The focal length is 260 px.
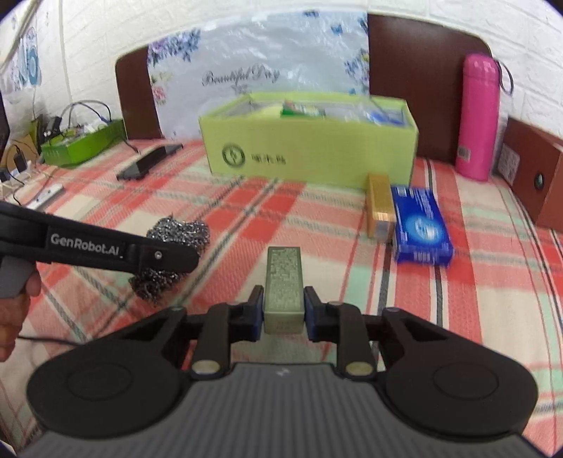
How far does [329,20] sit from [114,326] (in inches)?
19.60

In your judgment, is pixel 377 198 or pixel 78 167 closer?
pixel 377 198

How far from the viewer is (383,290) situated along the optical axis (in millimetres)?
200

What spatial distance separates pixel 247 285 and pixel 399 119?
0.352m

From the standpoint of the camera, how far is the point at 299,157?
316 millimetres

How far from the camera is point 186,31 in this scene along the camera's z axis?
0.411 meters

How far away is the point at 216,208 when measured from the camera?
0.306m

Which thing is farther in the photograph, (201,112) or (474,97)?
(201,112)

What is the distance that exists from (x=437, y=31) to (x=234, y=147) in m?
0.375

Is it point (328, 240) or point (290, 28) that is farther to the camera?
point (290, 28)

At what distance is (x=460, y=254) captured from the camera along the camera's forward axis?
220 millimetres

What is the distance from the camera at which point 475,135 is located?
29.5 cm

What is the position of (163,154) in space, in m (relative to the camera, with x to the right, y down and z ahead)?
(-0.230, -0.143, 0.459)

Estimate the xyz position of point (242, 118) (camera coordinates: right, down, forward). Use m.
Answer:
(-0.049, -0.136, 0.305)

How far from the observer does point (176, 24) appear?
0.422m

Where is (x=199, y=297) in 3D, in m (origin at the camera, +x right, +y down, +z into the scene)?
(-0.069, 0.058, 0.205)

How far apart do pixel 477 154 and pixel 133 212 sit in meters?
0.508

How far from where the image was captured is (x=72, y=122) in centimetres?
73.5

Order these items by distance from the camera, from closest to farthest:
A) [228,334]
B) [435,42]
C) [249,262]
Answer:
[228,334], [249,262], [435,42]

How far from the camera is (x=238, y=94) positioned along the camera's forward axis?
18.30 inches

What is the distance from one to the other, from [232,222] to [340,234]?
0.116 m

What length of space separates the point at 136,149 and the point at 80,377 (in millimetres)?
606

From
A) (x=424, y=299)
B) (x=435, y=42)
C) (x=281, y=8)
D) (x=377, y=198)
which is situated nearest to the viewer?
(x=424, y=299)
